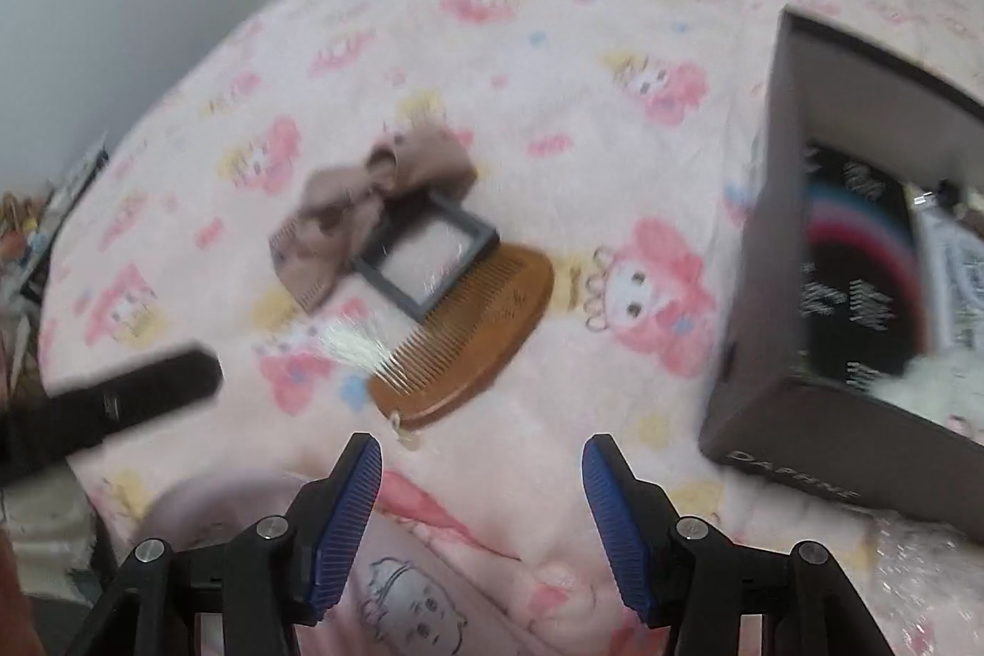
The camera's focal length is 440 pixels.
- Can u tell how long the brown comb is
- around 11.7 centimeters
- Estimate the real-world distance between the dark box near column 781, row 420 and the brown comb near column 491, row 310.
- around 15.4 centimeters
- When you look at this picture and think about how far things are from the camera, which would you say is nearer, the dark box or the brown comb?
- the dark box
